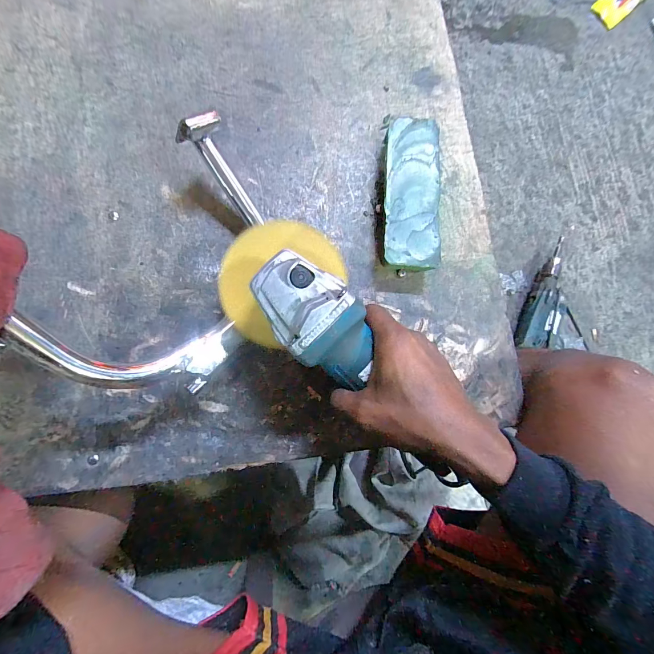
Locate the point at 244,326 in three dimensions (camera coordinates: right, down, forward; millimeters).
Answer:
(-80, 0, 313)

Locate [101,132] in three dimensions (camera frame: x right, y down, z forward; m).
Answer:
(-0.267, -0.229, 0.382)

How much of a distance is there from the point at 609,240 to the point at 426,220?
92.3 centimetres

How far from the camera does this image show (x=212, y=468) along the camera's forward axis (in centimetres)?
34.0

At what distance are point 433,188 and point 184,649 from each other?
0.522 meters

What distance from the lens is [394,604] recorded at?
14.05 inches

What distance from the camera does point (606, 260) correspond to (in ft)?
3.030

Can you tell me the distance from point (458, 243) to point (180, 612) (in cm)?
72.5

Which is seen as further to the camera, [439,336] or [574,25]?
[574,25]

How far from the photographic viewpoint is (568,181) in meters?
0.965

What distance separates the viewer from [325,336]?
248 mm

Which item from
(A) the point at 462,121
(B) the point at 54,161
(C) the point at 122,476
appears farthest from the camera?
(A) the point at 462,121

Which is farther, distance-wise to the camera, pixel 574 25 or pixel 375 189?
pixel 574 25

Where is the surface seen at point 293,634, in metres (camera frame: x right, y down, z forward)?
(-0.039, 0.356, 0.374)

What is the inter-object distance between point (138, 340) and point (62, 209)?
17.6 centimetres

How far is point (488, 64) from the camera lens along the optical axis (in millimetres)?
1008

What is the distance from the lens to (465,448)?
219 mm

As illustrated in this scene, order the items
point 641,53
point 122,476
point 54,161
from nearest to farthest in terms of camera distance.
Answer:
point 122,476 → point 54,161 → point 641,53

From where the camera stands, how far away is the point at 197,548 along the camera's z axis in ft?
2.380

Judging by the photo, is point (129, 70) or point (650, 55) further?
point (650, 55)

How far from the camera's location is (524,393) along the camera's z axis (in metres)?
0.381

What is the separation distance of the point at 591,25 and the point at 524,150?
60.0cm

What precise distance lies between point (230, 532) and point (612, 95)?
5.536 ft
